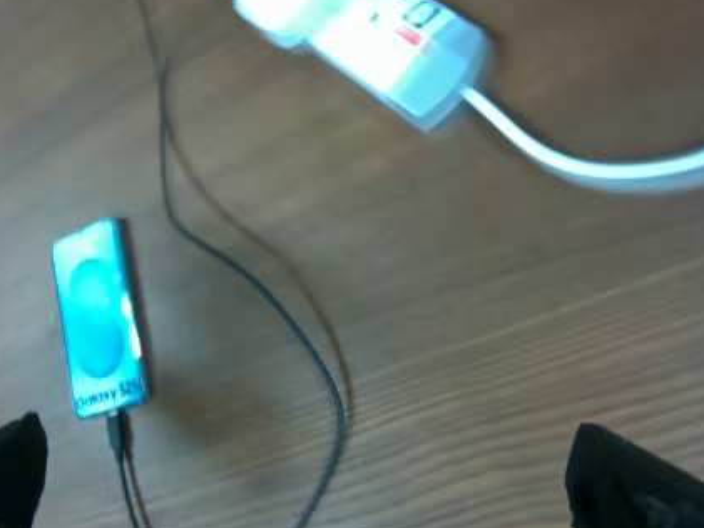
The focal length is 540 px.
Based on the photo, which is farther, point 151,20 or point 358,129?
point 151,20

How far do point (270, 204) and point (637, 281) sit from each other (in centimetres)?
22.8

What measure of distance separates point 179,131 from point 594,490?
0.389 m

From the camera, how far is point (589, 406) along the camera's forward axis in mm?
299

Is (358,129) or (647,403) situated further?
(358,129)

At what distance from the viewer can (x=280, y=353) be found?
1.176 ft

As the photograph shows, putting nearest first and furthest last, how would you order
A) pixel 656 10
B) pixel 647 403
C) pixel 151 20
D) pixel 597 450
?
pixel 597 450 → pixel 647 403 → pixel 656 10 → pixel 151 20

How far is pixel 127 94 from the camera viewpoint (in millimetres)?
433

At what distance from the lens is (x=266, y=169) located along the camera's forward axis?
380 millimetres

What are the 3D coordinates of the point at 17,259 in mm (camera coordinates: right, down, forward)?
(-292, -3, 448)

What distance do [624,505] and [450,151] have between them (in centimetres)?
27.9

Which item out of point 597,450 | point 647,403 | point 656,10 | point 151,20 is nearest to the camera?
point 597,450

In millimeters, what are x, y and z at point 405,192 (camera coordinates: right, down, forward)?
(33, -45, 346)

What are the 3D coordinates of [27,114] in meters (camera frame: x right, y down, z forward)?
(-0.298, -0.137, 0.469)

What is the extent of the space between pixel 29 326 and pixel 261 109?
0.266 metres

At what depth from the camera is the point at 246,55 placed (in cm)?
40.0

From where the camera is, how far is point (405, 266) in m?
0.340

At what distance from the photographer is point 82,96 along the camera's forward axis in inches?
17.74

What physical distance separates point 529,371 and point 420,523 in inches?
4.21

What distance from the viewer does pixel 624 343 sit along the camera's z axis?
0.298m

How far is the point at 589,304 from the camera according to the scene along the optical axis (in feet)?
1.002

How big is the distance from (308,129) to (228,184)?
71mm

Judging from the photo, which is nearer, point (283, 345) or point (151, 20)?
point (283, 345)
